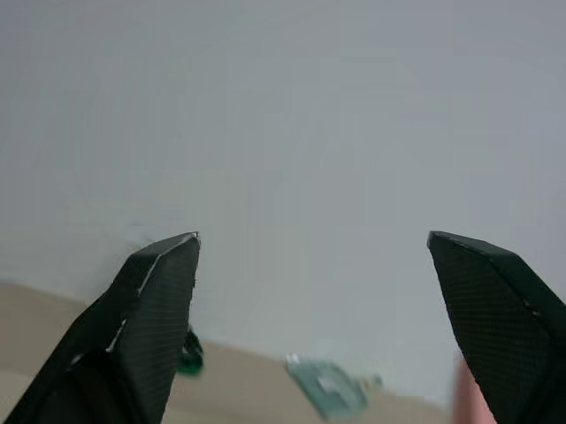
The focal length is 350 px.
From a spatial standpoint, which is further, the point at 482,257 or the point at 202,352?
the point at 202,352

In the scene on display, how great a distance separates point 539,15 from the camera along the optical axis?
2.501ft

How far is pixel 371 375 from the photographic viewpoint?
0.79 m

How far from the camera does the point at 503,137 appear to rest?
0.79 metres

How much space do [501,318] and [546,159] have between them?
974mm

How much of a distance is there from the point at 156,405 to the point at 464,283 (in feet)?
0.24

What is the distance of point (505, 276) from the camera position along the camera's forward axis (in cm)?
6.8

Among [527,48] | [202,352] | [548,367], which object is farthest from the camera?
[527,48]

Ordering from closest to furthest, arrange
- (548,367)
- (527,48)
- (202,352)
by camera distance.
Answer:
(548,367) → (202,352) → (527,48)

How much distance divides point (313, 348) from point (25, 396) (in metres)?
0.75

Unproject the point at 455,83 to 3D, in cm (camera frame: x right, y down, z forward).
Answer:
(37.2, -28.5, 75.0)

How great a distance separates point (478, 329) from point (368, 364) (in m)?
0.81

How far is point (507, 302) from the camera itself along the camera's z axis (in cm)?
6.7

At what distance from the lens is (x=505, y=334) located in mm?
68

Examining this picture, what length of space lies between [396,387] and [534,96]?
2.490ft

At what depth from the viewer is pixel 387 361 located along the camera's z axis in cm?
81.6

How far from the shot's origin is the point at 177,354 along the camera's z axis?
8.3 centimetres

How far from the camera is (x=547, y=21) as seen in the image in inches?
30.26

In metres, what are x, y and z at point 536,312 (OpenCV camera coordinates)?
(0.044, 0.017, 0.060)

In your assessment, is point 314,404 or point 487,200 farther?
point 487,200

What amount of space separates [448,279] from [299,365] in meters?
0.70

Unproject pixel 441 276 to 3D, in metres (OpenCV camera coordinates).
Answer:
(0.044, 0.017, 0.097)
